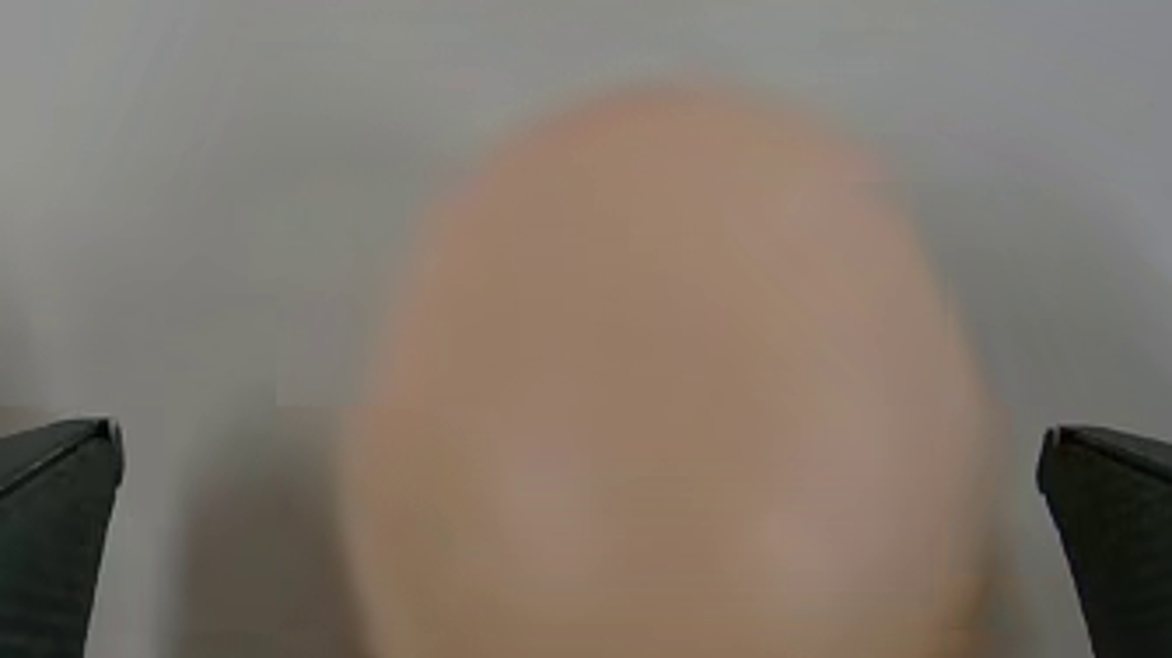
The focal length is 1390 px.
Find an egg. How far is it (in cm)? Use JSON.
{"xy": [666, 446], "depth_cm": 8.9}
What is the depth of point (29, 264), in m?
0.12
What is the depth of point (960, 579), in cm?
9.5
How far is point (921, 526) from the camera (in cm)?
9.1
